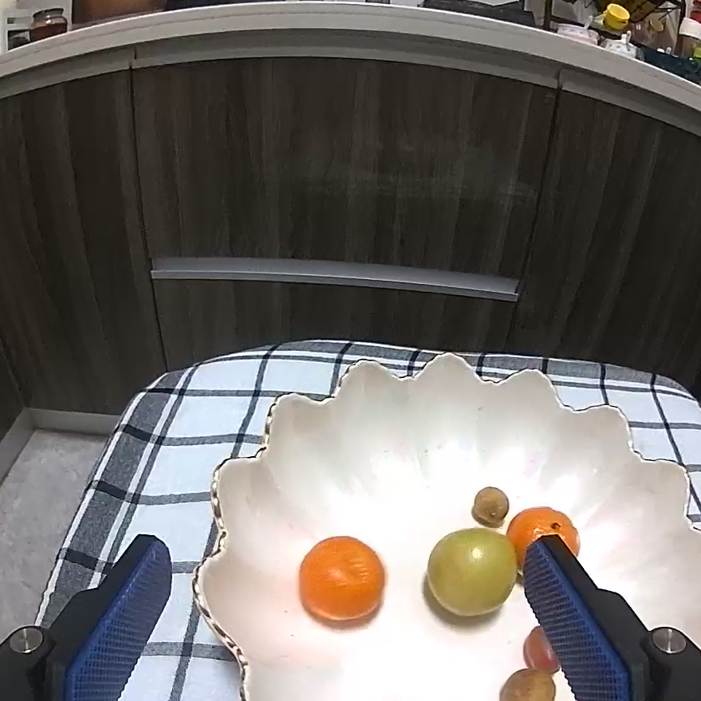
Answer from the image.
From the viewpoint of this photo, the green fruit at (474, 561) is 22.6 centimeters away.
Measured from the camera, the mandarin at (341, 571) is 22.6 centimeters away.
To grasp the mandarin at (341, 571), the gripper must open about 4.2 centimeters.
